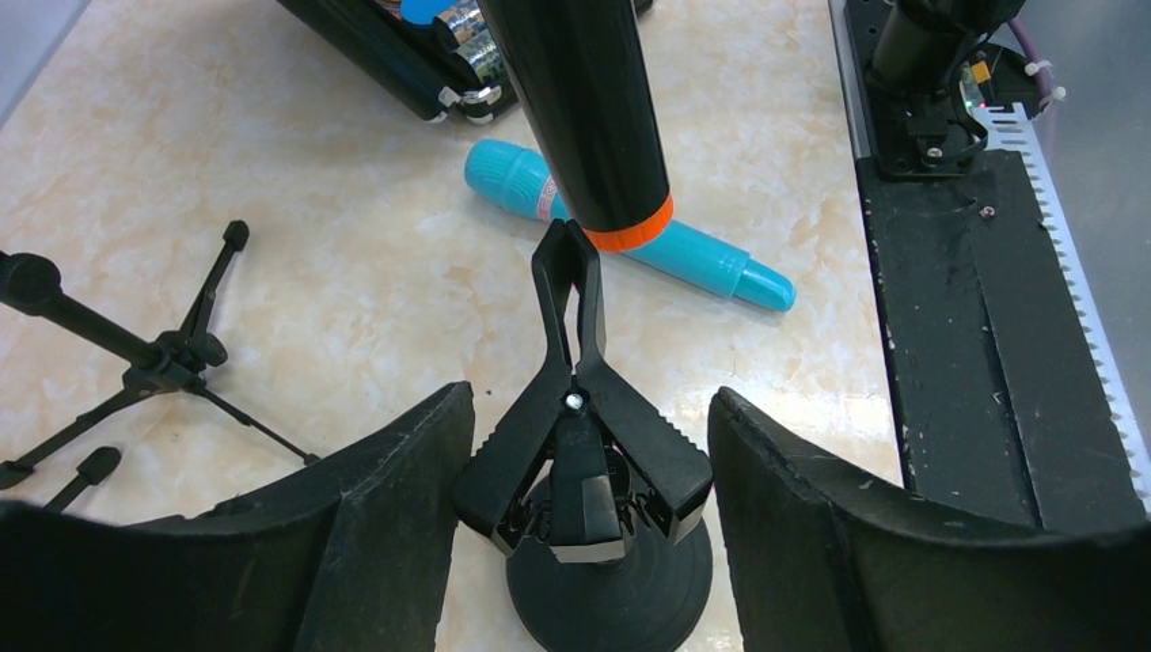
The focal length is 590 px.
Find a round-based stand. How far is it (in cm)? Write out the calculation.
Pixel: (593, 607)
Endpoints: (509, 586), (709, 586)
Size in the image = 709 - 509 = 200 px
True size ~ 10.4 cm
Depth = focal length * true size / size in the image = 590 * 10.4 / 200 = 30.7 cm
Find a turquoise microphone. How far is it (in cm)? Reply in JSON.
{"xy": [505, 169], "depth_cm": 39.4}
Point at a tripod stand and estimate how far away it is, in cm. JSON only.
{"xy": [170, 360], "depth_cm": 33.8}
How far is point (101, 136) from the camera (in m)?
0.488
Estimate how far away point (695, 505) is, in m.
0.110
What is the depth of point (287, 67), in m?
0.513
